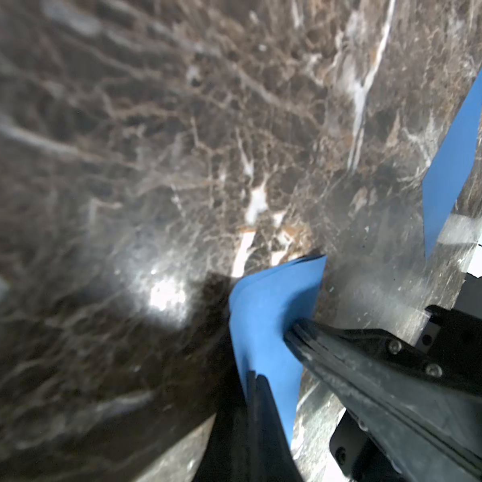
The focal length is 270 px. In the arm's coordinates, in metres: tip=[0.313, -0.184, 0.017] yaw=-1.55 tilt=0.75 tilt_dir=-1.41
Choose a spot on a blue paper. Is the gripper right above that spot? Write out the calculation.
Blue paper: at (272, 298)
Going straight down, the gripper lands at: (241, 377)
Error right in the picture ≈ 0.013 m
Error up in the picture ≈ 0.028 m
Picture right, in the arm's axes = (cos(yaw), sin(yaw)) = (cos(-1.55), sin(-1.55)) = (0.021, -1.000)
Picture up, in the arm's axes = (-sin(yaw), cos(yaw)) = (1.000, 0.021)
Move = error right × picture right + error up × picture up = 0.013 × (0.021, -1.000) + 0.028 × (1.000, 0.021) = (0.028, -0.012) m
New position = tip + move = (0.313, -0.184) + (0.028, -0.012) = (0.341, -0.196) m
Length of the move = √(0.028² + (-0.012)²) = 0.030 m
Lined up (within 0.02 m)? 0.030 ≥ 0.02, so no
